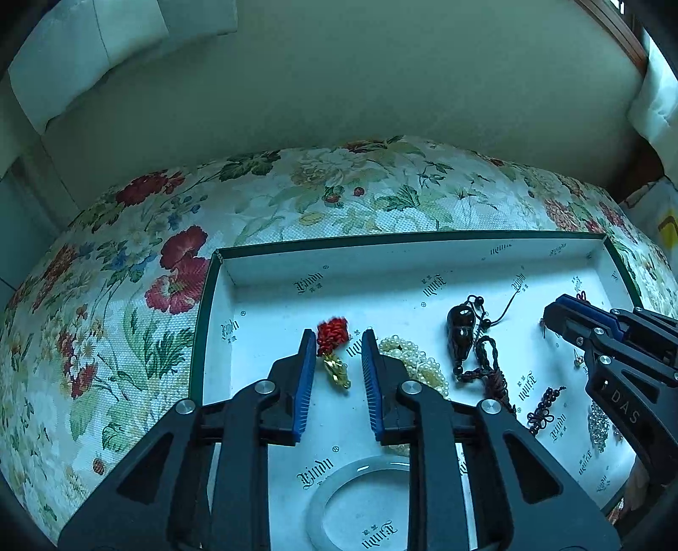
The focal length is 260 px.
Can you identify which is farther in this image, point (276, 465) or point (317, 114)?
point (317, 114)

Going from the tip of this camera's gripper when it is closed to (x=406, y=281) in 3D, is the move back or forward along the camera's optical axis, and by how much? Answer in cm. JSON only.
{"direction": "forward", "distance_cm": 2.7}

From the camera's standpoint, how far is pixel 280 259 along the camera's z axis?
138 mm

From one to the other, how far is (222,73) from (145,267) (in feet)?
0.80

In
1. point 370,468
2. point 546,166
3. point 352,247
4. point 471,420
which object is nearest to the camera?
point 471,420

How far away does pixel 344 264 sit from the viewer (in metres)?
0.15

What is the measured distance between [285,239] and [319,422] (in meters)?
0.13

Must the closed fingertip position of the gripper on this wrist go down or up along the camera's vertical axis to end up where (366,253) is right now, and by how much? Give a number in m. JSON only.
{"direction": "up", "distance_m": 0.046}

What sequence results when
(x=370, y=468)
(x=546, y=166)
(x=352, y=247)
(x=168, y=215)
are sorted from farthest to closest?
(x=546, y=166) → (x=168, y=215) → (x=352, y=247) → (x=370, y=468)

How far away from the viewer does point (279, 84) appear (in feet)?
0.84

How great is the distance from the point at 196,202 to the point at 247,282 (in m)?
0.15

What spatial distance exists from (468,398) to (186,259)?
223mm

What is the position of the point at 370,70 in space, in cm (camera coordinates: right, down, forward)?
(4.1, -25.4, 25.3)

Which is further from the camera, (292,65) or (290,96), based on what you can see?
(290,96)

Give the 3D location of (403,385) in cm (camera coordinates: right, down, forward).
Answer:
(2.1, 3.5, 7.6)

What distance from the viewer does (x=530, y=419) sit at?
0.10m

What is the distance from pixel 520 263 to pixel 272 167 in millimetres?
255

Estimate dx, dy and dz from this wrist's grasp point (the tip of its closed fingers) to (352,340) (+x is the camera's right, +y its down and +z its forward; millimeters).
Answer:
(8, 1, 7)

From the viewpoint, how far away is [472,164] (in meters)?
0.25

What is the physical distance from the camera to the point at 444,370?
0.13 m

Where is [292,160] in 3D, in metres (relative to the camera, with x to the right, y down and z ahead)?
(-0.051, -0.126, 0.268)

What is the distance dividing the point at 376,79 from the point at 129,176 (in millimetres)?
384

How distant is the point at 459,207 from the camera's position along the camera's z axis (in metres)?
0.20

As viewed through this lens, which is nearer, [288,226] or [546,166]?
[288,226]

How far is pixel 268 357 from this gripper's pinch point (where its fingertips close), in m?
0.04

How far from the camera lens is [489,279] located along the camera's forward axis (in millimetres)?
159

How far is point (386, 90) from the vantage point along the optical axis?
0.28 meters
